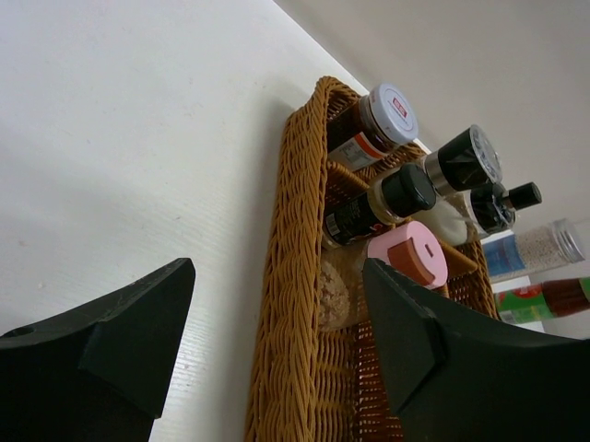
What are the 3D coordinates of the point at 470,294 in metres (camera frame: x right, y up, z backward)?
(0.222, -0.083, -0.434)

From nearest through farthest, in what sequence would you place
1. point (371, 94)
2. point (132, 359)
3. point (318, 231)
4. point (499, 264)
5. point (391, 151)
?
point (132, 359), point (318, 231), point (371, 94), point (391, 151), point (499, 264)

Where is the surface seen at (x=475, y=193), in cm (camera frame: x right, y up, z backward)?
(20.8, 3.6, -39.8)

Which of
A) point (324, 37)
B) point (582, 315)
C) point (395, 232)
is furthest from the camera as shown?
point (582, 315)

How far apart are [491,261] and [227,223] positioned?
1.308ft

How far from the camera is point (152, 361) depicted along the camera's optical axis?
0.106 meters

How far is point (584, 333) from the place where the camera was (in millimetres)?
714

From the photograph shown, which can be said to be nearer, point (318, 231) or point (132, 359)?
point (132, 359)

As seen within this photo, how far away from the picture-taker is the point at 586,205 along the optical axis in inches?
29.92

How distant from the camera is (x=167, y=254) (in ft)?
0.799

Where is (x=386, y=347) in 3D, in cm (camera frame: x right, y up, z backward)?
(3.1, -3.9, -11.4)

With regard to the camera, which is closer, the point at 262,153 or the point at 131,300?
the point at 131,300

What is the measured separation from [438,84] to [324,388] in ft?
1.690

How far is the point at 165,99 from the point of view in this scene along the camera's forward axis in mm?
293

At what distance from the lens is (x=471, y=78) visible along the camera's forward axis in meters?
0.564

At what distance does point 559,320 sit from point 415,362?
871 millimetres

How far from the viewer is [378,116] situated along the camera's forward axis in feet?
1.051

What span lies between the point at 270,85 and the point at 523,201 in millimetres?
298

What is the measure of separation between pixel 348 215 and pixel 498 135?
1.621ft

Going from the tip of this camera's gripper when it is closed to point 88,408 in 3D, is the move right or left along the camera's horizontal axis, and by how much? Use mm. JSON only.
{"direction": "left", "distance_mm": 36}

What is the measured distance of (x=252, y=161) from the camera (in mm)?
333

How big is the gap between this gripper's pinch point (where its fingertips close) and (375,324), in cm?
4.6

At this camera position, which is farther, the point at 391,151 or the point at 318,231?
the point at 391,151

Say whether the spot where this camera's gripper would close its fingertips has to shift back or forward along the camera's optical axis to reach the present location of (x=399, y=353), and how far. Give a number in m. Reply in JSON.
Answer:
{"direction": "back", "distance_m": 0.048}

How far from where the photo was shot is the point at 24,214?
19.7 cm

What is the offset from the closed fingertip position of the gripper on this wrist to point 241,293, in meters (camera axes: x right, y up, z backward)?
(-0.031, -0.034, -0.121)

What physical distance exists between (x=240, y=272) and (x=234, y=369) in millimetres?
71
